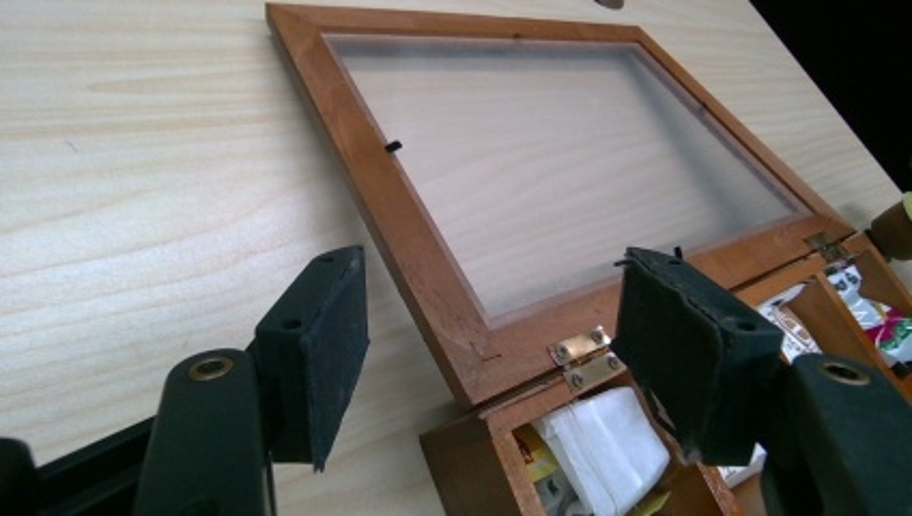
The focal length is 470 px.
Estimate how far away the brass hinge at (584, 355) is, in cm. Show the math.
True size ~ 1.6 cm
Edges: (575, 336), (599, 384)
Apparent size = sqrt((599 - 575)**2 + (384 - 336)**2) = 54 px
Depth = focal length * true size / apparent size = 470 * 1.6 / 54 = 13.9 cm
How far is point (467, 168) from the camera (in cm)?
22.8
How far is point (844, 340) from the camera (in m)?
0.209
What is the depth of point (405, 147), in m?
0.219
